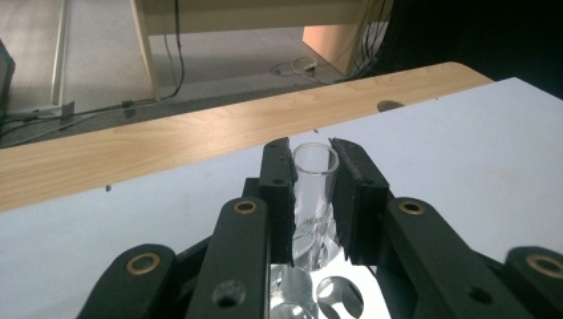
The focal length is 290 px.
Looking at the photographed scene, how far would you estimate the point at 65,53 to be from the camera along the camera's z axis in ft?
5.757

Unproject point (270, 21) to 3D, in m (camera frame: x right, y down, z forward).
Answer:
(-0.056, -0.695, 1.454)

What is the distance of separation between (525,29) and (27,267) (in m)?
1.325

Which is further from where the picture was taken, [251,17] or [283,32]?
[283,32]

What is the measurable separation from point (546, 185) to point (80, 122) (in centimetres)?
156.7

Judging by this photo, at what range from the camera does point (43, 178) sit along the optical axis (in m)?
0.253

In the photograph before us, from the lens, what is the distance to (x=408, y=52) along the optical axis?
1.320 m

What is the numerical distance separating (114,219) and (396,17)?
1.403 meters

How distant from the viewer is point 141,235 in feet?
0.664

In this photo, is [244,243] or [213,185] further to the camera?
[213,185]

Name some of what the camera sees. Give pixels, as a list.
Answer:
- clear test tube (314,180)

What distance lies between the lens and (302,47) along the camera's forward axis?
2134 mm

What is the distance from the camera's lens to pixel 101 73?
1.634 meters

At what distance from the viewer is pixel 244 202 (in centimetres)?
7.6

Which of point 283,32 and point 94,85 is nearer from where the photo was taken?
point 94,85

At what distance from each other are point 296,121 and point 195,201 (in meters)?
0.171

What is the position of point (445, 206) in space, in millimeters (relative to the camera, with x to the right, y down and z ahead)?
(145, 42, 253)

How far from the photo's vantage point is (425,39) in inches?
49.47
